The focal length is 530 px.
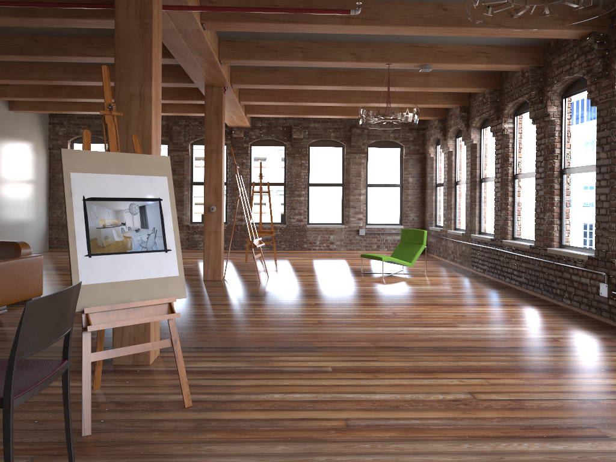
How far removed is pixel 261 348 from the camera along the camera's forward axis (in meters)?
4.60

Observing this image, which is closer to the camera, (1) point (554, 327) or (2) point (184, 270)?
(1) point (554, 327)

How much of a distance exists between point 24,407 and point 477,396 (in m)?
2.84

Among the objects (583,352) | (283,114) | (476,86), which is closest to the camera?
(583,352)

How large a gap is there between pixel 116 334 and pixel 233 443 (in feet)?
5.55

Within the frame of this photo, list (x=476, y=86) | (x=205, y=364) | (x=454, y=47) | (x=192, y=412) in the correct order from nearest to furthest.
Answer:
(x=192, y=412) < (x=205, y=364) < (x=454, y=47) < (x=476, y=86)

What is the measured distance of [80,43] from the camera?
692 cm

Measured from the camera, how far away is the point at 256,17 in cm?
555

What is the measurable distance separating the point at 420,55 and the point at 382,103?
37.1 inches

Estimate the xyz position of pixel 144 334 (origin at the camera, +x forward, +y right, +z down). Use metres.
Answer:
(4.08, -1.25, 0.98)

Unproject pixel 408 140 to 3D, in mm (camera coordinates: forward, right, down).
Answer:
(13415, 2521, -1659)

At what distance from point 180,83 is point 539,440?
23.7ft

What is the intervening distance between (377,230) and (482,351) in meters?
8.91

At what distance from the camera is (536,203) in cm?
741

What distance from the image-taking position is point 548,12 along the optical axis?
10.1 ft

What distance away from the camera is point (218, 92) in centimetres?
845

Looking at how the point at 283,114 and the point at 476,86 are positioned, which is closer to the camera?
the point at 476,86

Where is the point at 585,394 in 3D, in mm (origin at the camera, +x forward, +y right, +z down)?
(3546, 1848, 1255)

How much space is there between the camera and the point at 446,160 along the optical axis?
11.7 m

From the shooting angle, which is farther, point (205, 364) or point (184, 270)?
point (184, 270)

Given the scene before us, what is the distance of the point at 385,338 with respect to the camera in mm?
4971

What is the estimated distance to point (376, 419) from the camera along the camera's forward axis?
3.11 m

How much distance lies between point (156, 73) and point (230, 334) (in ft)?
8.10
